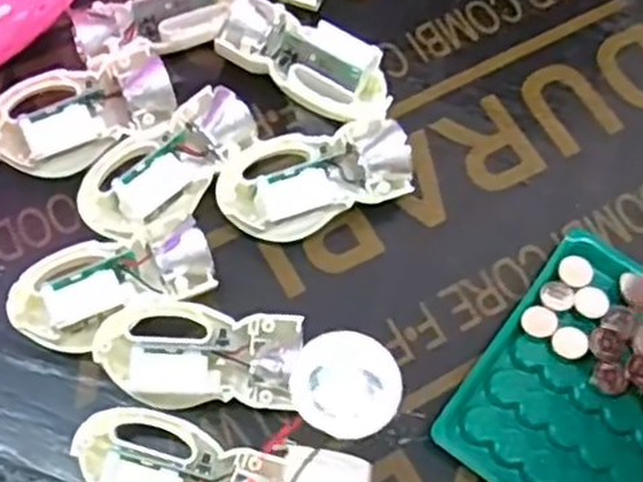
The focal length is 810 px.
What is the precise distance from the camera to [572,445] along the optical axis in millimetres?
269

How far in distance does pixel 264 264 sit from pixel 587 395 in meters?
0.117

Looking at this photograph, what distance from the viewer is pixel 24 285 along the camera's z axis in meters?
0.258

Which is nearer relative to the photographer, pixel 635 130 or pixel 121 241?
pixel 121 241

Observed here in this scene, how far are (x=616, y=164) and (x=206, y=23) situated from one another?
16.1 centimetres

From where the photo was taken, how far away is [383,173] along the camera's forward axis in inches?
11.34

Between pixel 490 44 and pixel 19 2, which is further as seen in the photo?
pixel 490 44

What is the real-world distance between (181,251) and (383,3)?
0.467 feet

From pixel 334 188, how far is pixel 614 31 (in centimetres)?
14.0

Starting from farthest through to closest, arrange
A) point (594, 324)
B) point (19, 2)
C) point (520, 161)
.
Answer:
point (520, 161) → point (594, 324) → point (19, 2)

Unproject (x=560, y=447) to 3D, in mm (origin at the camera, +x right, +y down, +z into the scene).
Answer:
(78, 68, 269)

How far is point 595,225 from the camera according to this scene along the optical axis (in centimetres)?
30.4

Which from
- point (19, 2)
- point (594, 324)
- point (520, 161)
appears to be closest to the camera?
point (19, 2)

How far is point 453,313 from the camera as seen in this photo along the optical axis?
286 millimetres

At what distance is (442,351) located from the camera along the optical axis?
280 mm

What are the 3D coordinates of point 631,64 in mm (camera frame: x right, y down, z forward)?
(119, -67, 334)

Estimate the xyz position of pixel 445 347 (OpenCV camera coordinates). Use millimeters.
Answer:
(42, 37, 280)

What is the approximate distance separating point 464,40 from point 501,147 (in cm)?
4.9

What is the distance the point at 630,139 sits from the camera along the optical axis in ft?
1.054

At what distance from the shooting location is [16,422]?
0.255 m

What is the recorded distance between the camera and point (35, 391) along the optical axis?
0.260 meters

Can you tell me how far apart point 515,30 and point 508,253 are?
3.79 inches

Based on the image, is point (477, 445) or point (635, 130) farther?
point (635, 130)
